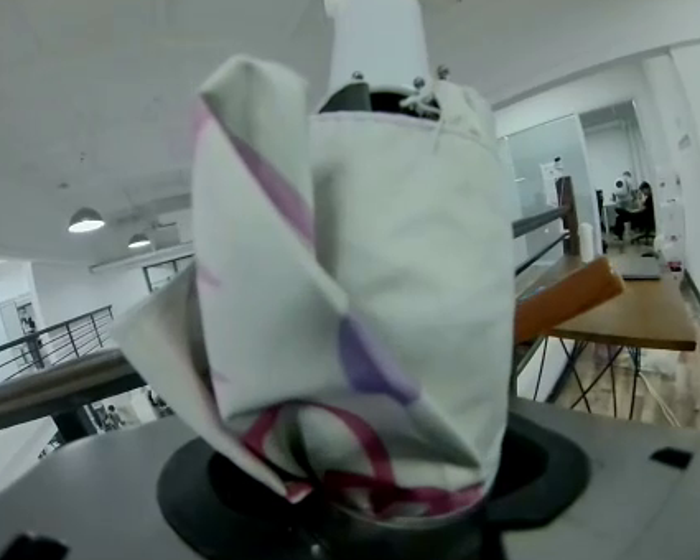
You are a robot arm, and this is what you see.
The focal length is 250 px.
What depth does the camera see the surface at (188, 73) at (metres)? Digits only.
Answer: 2.174
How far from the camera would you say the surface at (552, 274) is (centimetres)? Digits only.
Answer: 100.4
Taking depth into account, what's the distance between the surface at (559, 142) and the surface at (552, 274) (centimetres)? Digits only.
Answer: 375.0
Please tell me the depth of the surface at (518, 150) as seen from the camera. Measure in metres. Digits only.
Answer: 3.474
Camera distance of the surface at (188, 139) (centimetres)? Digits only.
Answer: 329.5
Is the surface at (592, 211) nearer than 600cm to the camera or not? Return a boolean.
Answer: True
